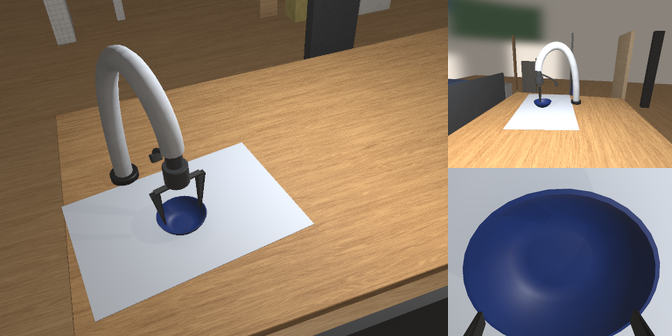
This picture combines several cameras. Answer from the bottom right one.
From the end effector fingertips to the bowl it is 2.0 inches.
